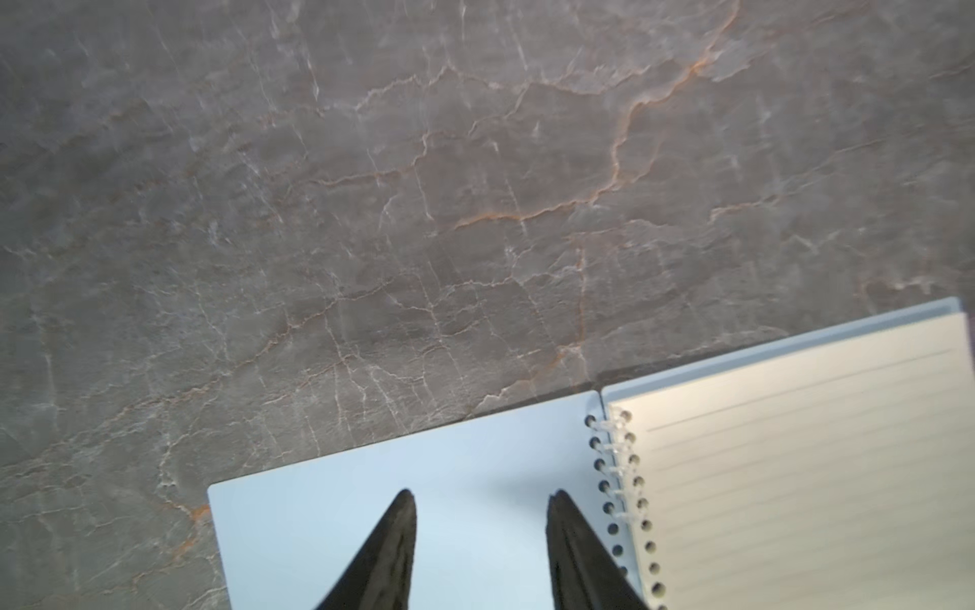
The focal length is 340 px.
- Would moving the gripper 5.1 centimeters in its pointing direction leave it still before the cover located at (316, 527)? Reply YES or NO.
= NO.
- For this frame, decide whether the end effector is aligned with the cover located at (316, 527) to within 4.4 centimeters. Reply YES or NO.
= NO.
